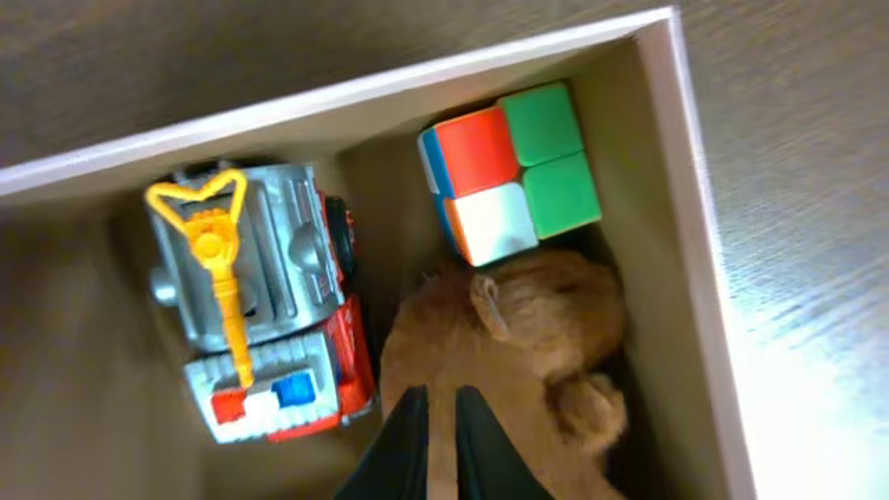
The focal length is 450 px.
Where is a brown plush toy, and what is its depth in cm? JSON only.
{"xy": [504, 331], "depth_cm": 14.4}
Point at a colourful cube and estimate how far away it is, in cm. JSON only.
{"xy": [470, 164], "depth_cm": 14.9}
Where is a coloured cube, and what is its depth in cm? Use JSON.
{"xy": [489, 217], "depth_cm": 15.2}
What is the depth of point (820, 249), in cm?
23.6
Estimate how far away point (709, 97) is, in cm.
21.7
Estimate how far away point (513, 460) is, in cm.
6.3
